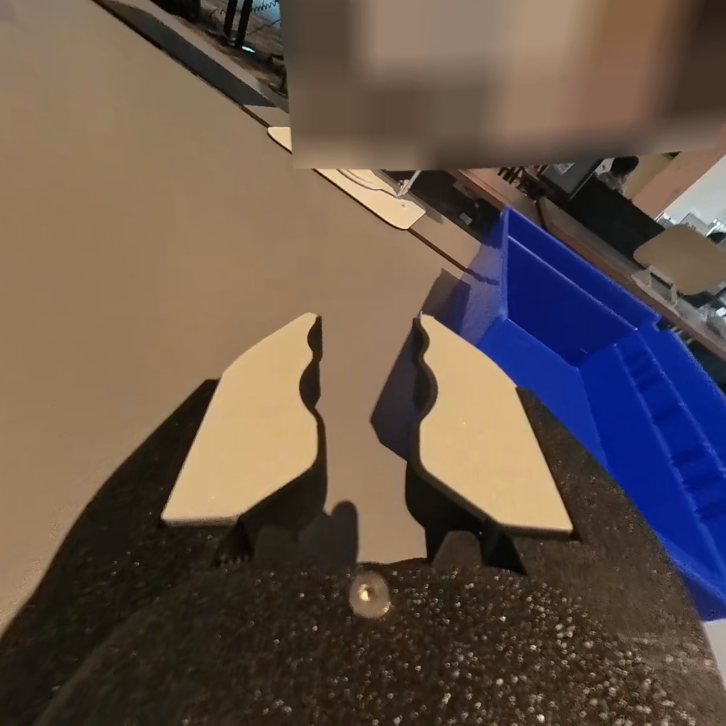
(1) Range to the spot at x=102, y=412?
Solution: 156 millimeters
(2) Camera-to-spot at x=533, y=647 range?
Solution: 46 millimeters
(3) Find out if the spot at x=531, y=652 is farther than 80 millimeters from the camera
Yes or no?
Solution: no
